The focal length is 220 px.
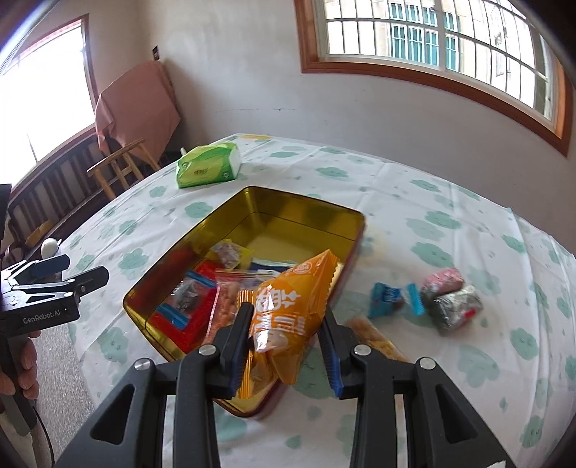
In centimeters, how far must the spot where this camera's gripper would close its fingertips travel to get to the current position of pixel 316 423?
10.9

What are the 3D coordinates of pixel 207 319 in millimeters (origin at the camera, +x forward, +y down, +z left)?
(208, 71, 77)

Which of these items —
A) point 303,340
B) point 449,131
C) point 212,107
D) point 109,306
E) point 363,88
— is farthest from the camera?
point 212,107

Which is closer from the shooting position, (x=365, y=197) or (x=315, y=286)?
(x=315, y=286)

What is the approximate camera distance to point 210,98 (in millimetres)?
1481

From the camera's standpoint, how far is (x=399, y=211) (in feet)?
1.05

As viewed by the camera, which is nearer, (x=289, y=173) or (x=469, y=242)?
(x=469, y=242)

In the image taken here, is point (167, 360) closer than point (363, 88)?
Yes

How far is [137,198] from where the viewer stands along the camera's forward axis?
45.2 cm

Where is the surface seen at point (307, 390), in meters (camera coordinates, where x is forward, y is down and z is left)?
(0.160, 0.120, -0.021)

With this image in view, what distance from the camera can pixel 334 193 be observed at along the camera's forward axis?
0.37m

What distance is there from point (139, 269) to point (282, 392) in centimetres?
26.2

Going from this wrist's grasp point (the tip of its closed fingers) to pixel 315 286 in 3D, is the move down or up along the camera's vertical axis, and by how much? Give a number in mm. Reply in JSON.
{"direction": "up", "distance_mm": 20}

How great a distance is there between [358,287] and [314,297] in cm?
15.6

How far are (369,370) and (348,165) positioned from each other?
1.500 feet

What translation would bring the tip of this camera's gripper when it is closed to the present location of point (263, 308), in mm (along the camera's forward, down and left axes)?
(-38, -11, 10)

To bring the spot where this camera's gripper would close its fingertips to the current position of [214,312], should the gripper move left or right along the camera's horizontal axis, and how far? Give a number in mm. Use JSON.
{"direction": "left", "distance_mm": 61}

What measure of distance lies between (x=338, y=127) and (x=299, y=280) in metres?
1.24

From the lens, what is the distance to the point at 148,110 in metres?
1.54

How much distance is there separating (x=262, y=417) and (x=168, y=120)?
2.42 metres

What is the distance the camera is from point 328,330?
0.09 metres

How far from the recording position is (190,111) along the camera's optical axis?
1708 mm

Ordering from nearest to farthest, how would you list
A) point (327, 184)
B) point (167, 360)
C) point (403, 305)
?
point (167, 360) → point (403, 305) → point (327, 184)

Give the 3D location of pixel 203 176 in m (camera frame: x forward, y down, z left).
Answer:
(0.421, -0.150, 0.165)

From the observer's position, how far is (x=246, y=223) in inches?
12.81

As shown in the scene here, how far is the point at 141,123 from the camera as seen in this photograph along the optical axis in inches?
60.65

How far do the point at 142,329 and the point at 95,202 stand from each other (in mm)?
2383
